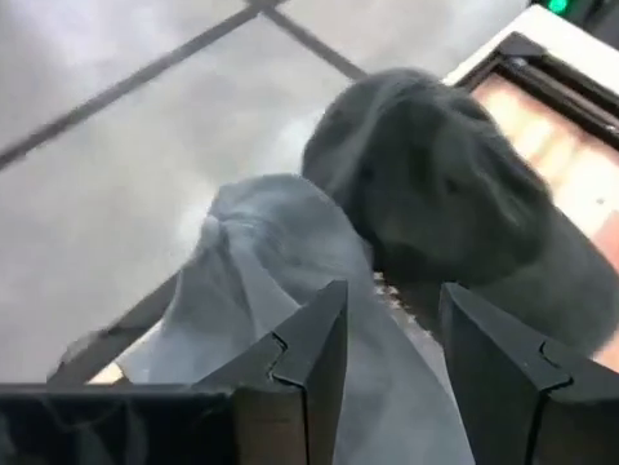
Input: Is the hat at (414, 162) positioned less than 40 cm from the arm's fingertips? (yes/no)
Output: yes
